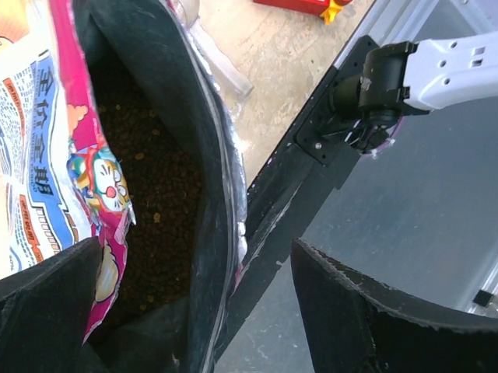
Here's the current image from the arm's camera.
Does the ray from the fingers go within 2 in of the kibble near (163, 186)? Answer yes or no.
No.
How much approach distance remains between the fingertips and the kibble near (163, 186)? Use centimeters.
Roughly 13.7 cm.
